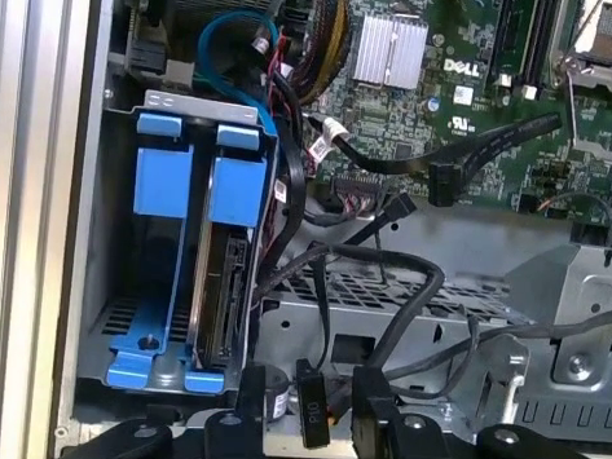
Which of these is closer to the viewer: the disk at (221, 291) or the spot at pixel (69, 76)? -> the disk at (221, 291)
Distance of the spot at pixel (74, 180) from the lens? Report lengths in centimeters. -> 18.0 cm
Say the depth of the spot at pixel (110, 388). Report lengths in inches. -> 8.1 in
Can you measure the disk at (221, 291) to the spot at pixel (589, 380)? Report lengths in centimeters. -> 24.3 cm
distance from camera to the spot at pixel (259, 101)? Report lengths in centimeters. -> 25.2 cm
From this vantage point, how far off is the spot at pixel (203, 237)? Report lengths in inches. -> 8.4 in
